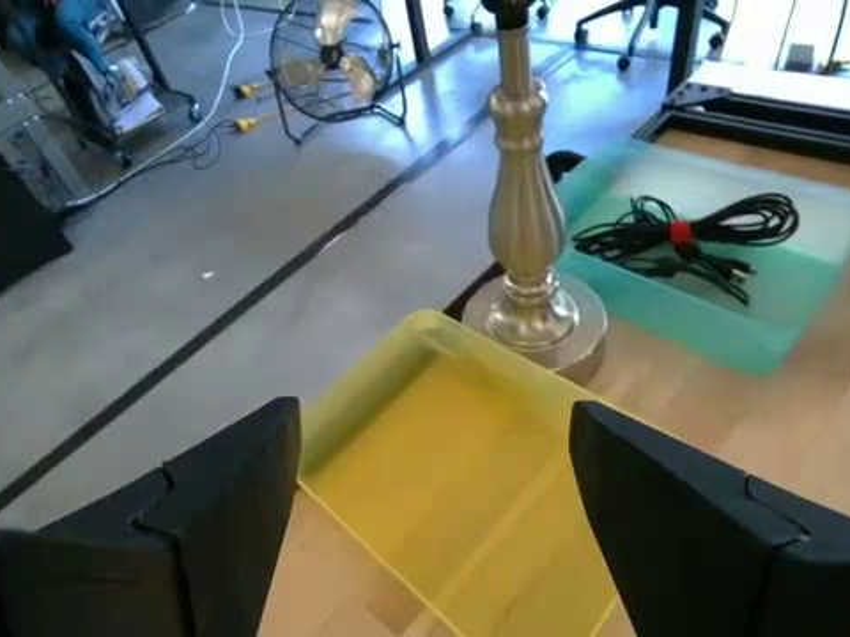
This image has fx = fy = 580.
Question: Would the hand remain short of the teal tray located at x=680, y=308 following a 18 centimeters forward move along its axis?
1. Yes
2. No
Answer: 1.

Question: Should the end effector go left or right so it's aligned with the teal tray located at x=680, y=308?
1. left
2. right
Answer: 2.

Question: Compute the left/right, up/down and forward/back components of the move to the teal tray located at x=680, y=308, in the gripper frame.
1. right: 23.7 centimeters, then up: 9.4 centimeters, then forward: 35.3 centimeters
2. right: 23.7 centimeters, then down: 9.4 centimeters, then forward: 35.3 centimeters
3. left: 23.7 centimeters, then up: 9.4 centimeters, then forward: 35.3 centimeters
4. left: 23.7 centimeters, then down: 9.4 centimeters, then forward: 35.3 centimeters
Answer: 2.

